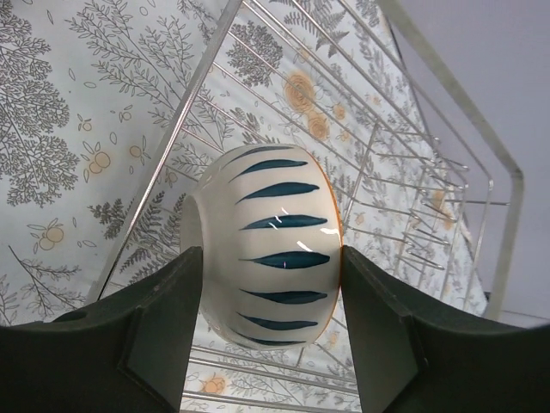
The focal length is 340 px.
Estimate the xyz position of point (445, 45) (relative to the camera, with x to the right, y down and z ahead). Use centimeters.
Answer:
(21.5, -20.9, 42.2)

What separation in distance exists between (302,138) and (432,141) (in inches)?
9.76

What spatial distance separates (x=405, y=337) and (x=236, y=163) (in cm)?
10.4

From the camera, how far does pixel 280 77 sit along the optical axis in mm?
330

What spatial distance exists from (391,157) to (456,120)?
0.126 meters

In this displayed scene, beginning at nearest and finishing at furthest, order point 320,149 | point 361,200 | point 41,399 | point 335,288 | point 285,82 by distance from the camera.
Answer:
point 41,399 → point 335,288 → point 285,82 → point 320,149 → point 361,200

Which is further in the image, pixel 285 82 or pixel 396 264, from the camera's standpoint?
pixel 396 264

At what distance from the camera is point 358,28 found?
0.394 meters

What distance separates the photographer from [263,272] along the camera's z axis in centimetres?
13.4

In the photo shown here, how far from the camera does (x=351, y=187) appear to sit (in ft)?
1.284

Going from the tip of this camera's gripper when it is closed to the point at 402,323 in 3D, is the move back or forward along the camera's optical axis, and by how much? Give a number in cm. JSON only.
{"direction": "back", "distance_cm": 7.4}

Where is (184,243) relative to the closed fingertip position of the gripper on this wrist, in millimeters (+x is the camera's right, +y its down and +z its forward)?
(-47, -2, 29)

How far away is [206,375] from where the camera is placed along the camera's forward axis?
291 mm

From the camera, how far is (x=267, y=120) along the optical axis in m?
0.322

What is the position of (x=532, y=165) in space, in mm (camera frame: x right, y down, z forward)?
(341, -59, 443)

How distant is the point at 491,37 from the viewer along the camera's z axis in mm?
386

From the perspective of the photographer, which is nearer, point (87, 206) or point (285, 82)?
point (87, 206)

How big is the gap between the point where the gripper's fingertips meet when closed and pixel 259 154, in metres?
0.046

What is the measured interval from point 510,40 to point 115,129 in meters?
0.425

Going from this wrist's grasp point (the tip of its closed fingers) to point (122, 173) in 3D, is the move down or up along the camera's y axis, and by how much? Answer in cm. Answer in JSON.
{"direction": "up", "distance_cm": 4.6}

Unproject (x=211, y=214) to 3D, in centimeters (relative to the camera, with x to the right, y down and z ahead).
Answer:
(-2.8, 0.2, 14.7)

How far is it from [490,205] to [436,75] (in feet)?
1.029

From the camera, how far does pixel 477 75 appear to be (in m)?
0.420

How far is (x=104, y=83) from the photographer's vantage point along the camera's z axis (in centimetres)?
24.0

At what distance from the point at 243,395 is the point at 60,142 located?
0.262 meters

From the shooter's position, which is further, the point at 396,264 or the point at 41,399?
the point at 396,264

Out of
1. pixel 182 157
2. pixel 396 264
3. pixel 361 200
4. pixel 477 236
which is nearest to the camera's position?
pixel 182 157
